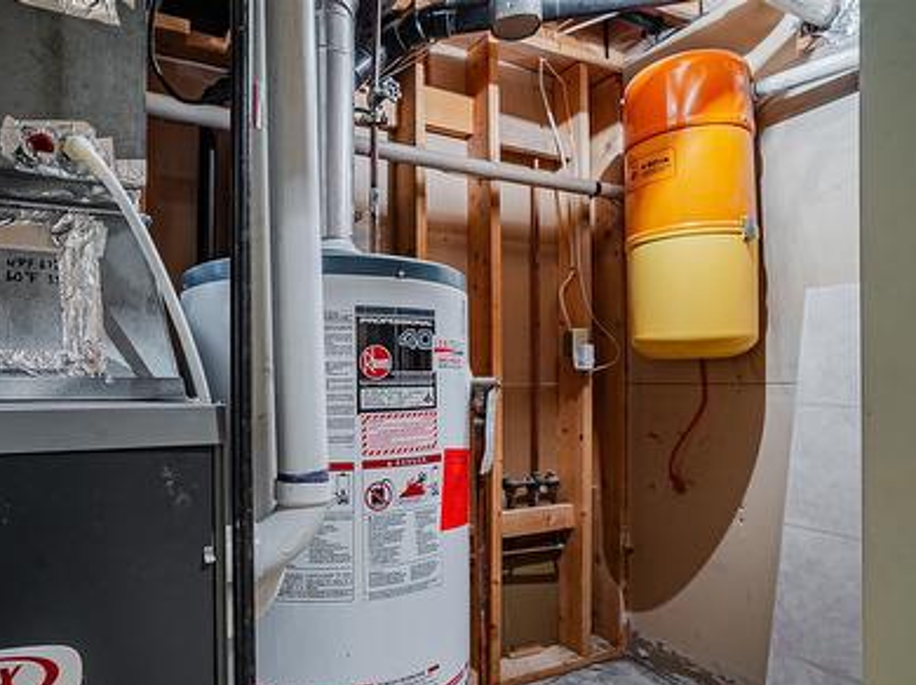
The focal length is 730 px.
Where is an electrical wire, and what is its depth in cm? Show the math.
Position in the image: (574, 252)
Edge pixels: (546, 59), (597, 371)
Apparent size = √((597 − 546)² + (371 − 59)²) = 316 px
Actual size ≈ 89.3 cm
Distance = focal length × actual size / apparent size = 730 × 89.3 / 316 = 206.3 cm
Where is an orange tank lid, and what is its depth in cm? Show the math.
Position in the image: (689, 95)
Edge pixels: (625, 111), (750, 78)
Apparent size = √((750 − 625)² + (111 − 78)²) = 129 px
Actual size ≈ 28.7 cm
Distance = focal length × actual size / apparent size = 730 × 28.7 / 129 = 162.4 cm
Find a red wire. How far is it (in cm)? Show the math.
Position in the image: (689, 432)
Edge pixels: (675, 489), (705, 362)
Apparent size = √((705 − 675)² + (489 − 362)²) = 130 px
Actual size ≈ 34.7 cm
Distance = focal length × actual size / apparent size = 730 × 34.7 / 130 = 194.9 cm
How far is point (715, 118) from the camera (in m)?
1.606
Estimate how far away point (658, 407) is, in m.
1.992
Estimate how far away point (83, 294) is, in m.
0.770
